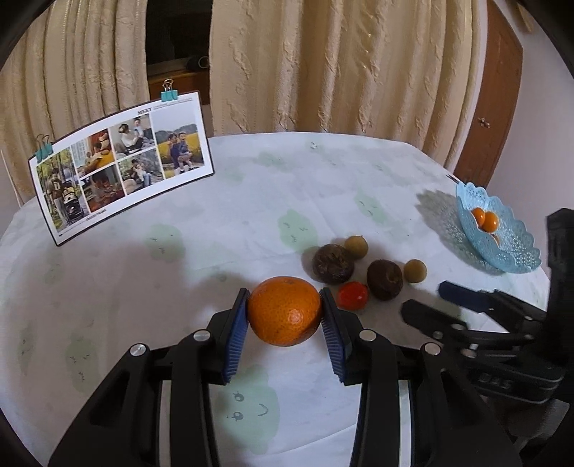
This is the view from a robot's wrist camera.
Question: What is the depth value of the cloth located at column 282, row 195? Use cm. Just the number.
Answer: 30.3

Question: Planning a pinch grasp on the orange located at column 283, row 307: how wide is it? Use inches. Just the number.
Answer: 1.4

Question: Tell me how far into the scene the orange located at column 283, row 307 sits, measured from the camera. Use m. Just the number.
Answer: 0.095

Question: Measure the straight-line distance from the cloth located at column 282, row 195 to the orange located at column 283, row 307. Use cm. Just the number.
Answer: 22.7

